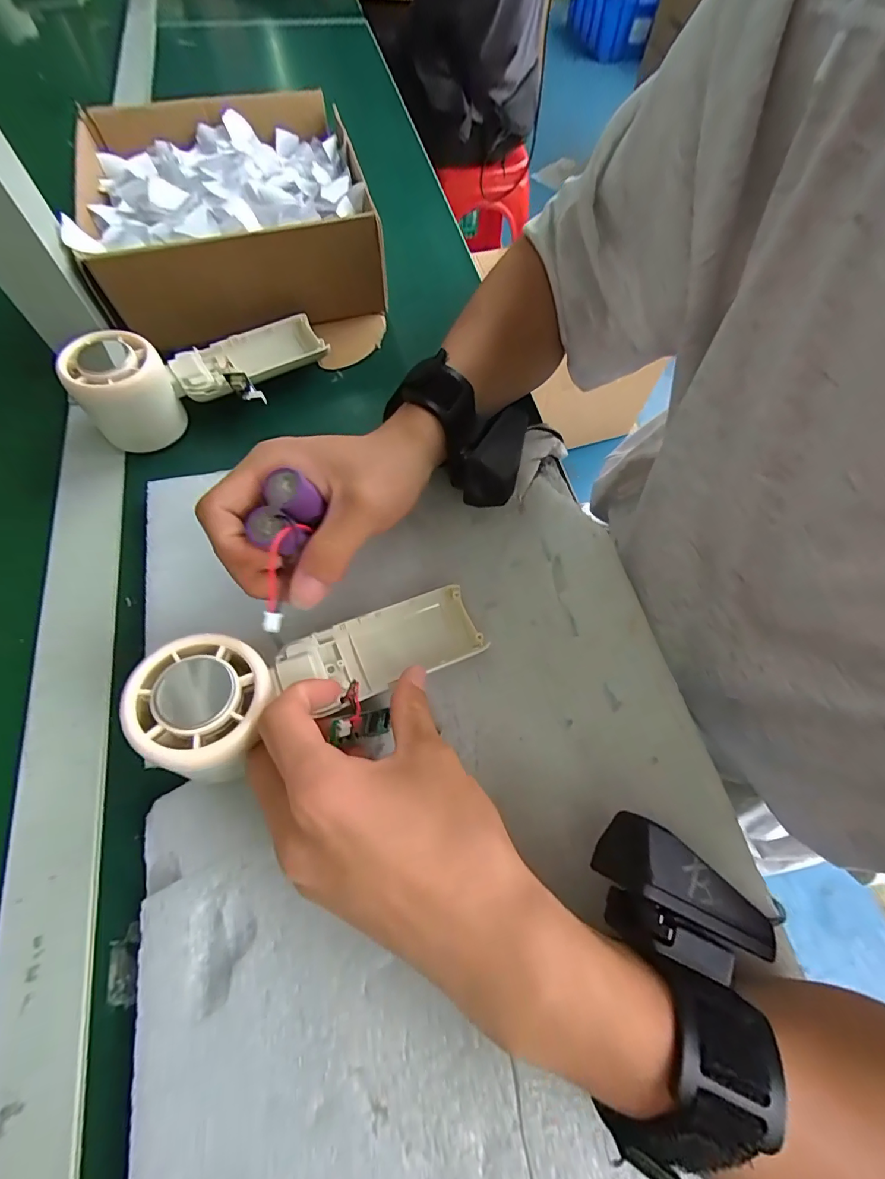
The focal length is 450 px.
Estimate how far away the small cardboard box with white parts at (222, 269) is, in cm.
37.5
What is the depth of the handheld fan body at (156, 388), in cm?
31.1
